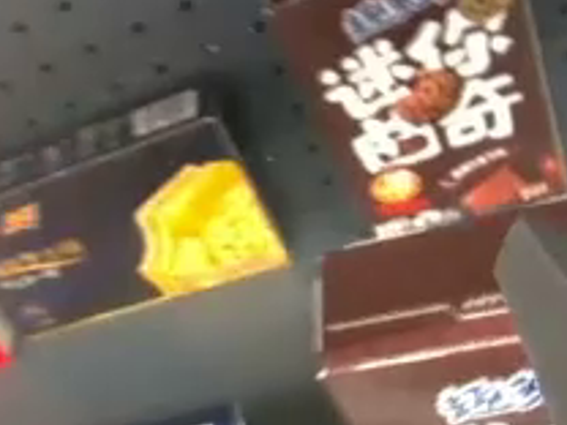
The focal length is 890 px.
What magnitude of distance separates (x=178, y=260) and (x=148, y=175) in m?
0.060

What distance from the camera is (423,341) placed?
0.233 m

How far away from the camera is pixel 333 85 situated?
0.406m

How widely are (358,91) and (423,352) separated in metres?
0.198

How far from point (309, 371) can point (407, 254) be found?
0.623 ft

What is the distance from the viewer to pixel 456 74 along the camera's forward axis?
0.408 meters

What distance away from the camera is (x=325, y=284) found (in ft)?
0.843

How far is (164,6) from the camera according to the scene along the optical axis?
0.426 metres

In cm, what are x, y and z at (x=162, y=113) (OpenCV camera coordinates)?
(-5.9, -4.8, 43.6)

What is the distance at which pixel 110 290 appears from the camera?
0.490 meters

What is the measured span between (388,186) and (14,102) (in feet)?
0.621

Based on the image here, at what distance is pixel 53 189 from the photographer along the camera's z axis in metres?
0.436

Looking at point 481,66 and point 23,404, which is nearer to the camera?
point 481,66

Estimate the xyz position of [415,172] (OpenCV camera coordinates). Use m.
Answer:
(0.059, -0.018, 0.445)

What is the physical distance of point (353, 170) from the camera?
44.1cm

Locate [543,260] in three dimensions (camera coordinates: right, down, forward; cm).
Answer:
(3.1, 0.6, 12.1)

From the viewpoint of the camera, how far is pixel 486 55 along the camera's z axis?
1.326ft

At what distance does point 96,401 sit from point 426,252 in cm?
26.4

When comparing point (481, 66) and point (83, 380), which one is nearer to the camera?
point (481, 66)

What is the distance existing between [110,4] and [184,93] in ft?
0.182
